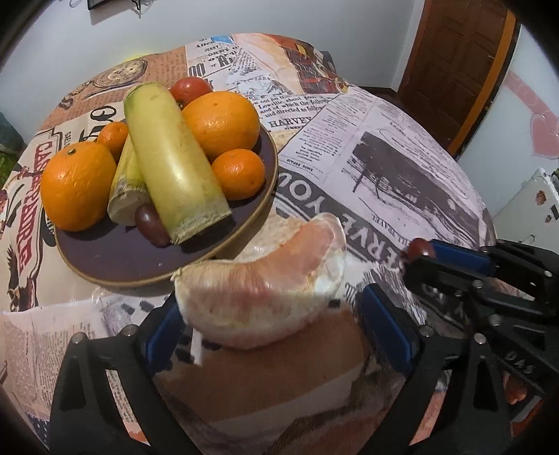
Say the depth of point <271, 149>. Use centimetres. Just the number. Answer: 15.4
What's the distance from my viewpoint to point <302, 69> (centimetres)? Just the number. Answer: 27.5
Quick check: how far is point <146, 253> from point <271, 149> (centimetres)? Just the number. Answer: 11.3
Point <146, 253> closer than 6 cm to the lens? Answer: No.
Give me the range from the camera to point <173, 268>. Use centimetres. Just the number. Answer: 9.8
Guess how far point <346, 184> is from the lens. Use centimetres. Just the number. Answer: 16.0
